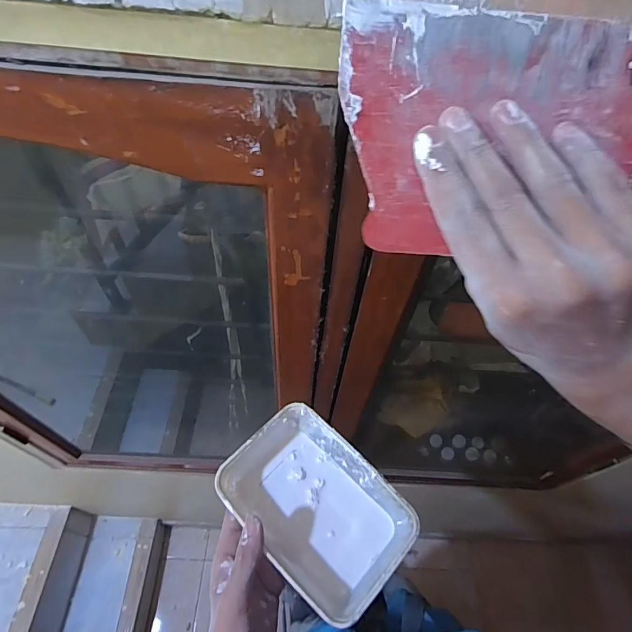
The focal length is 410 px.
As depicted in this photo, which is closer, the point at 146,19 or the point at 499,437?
the point at 146,19

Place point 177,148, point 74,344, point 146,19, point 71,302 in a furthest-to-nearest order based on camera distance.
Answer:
point 74,344
point 71,302
point 177,148
point 146,19

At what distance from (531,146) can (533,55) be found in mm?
58

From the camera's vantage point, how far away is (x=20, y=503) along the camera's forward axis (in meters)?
1.78

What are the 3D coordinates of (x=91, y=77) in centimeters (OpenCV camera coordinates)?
(-13.7, -14.7, 25.2)

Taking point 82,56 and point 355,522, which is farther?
point 355,522

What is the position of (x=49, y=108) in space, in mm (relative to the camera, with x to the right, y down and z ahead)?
(-176, -138, 272)

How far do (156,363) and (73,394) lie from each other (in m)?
0.39

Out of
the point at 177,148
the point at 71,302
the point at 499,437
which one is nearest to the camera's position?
the point at 177,148

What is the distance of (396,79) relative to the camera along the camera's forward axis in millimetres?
215

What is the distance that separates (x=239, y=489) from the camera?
41.8 centimetres

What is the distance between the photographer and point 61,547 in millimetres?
1653

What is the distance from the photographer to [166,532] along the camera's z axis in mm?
1981

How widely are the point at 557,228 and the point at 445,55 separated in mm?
110

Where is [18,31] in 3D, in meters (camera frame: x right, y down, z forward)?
(-0.170, -0.163, 0.234)

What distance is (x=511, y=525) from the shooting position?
6.253ft

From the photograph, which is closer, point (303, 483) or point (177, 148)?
point (177, 148)

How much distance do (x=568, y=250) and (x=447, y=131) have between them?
0.08 m

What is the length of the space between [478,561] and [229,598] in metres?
2.04

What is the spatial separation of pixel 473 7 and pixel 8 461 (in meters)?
2.16

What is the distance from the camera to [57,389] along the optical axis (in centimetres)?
190.6

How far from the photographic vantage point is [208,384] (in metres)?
2.19

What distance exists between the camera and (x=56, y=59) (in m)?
0.25
